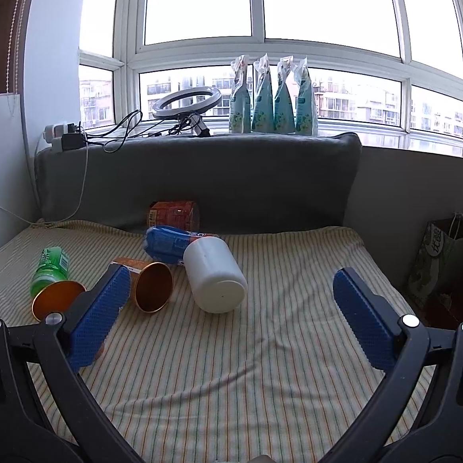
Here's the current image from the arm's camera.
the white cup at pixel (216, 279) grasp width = 65 mm
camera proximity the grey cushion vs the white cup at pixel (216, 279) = the white cup
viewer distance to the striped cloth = 202 mm
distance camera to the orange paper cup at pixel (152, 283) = 325 mm
